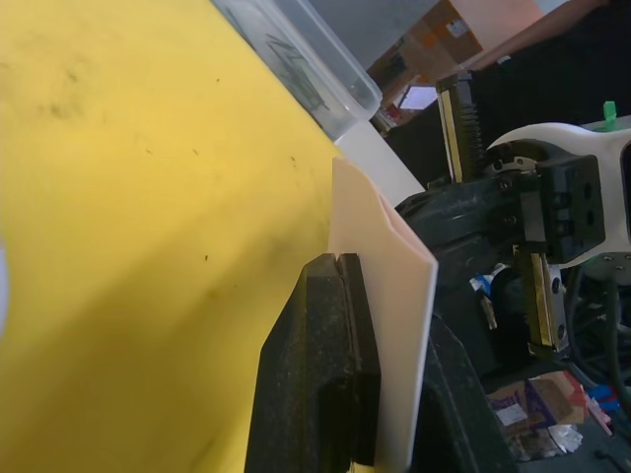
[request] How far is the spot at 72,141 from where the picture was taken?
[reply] 17.4 cm
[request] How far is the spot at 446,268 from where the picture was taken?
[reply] 12.8 cm
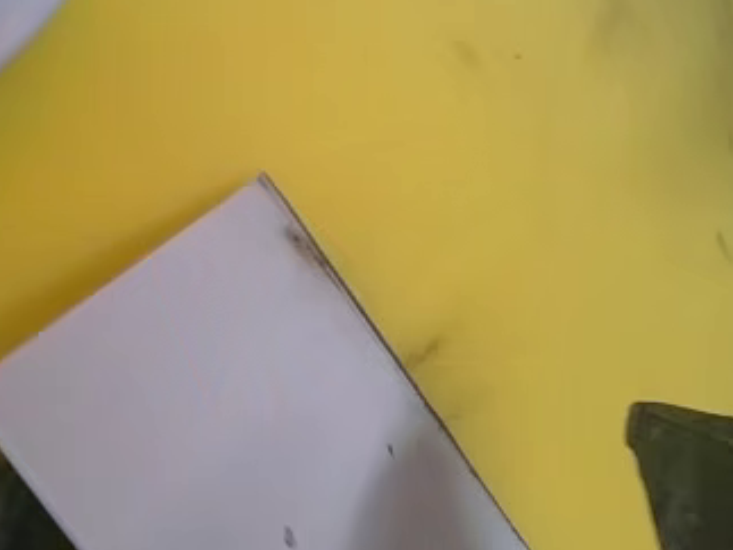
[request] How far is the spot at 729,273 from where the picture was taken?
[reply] 23.5 cm
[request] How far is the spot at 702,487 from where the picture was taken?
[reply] 8.9 cm
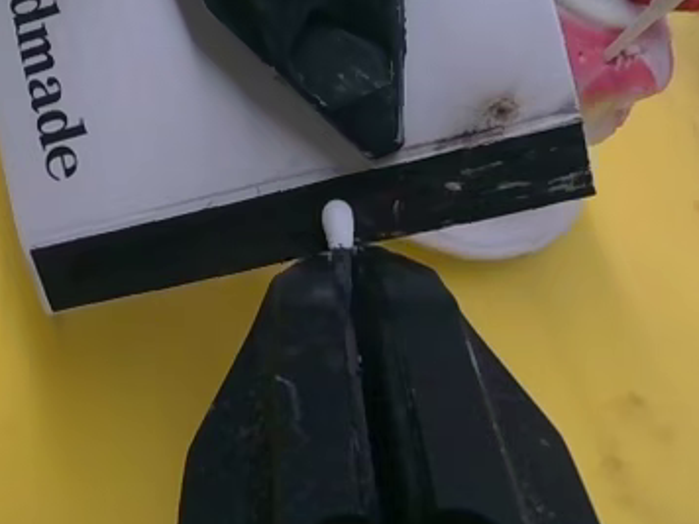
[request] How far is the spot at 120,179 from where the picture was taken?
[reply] 11.4 cm
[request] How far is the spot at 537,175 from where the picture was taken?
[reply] 11.1 cm
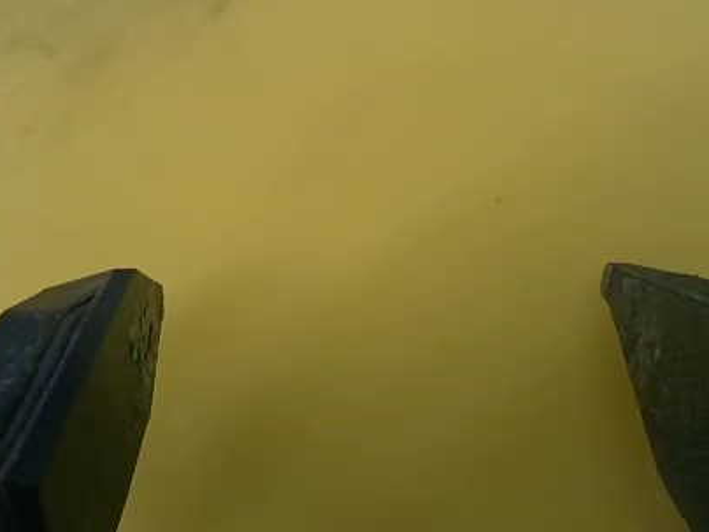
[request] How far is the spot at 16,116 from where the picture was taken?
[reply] 15.0 cm
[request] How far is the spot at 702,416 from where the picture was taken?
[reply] 7.9 cm
